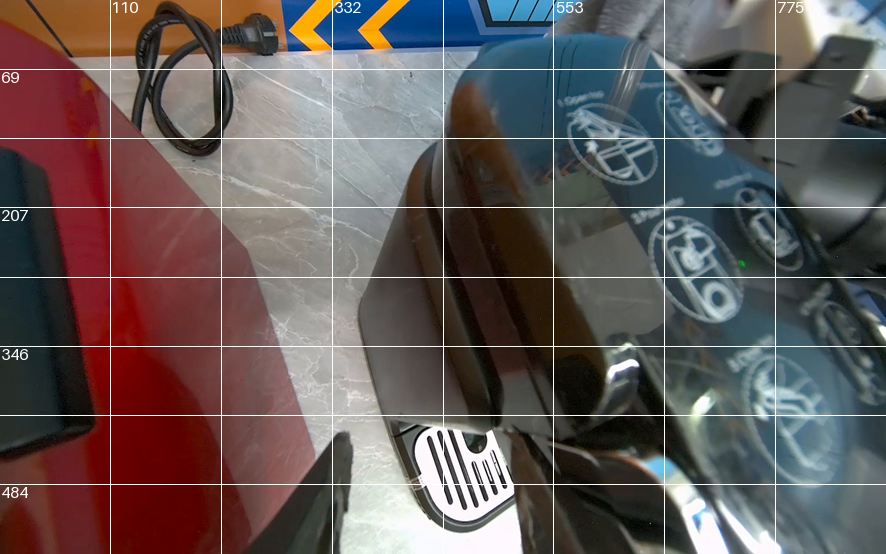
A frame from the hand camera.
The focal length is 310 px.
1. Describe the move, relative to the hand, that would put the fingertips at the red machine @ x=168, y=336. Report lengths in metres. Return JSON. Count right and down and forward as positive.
{"right_m": -0.097, "down_m": -0.017, "forward_m": 0.029}
